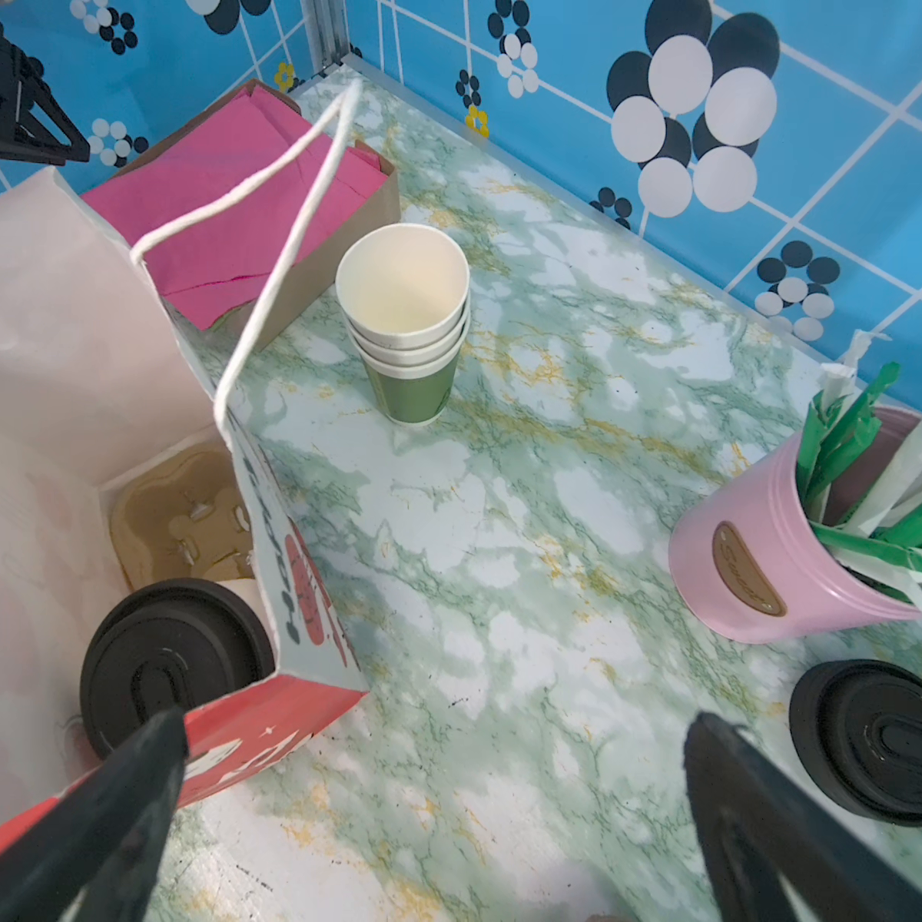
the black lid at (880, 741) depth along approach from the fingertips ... 15 centimeters
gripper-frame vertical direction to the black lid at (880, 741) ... down
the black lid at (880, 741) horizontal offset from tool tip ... right: 29 centimeters
